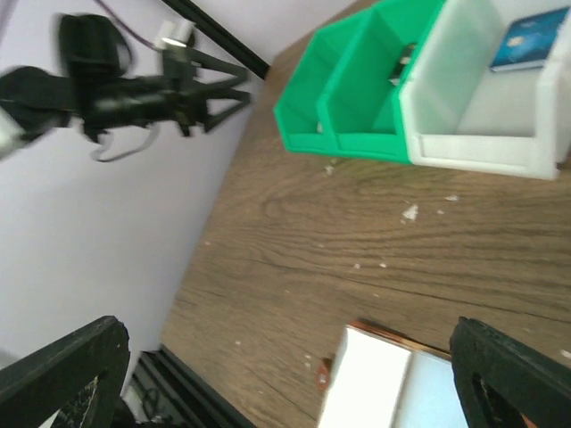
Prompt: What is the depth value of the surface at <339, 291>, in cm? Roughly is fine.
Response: 38 centimeters

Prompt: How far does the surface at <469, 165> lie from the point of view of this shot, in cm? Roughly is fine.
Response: 28 centimeters

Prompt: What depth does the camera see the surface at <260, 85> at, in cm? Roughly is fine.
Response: 91 centimeters

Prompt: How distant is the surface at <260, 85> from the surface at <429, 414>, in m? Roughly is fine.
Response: 0.83 meters

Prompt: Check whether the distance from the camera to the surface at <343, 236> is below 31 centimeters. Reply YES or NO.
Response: NO

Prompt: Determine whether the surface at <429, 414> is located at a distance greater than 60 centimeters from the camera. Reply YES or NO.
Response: NO

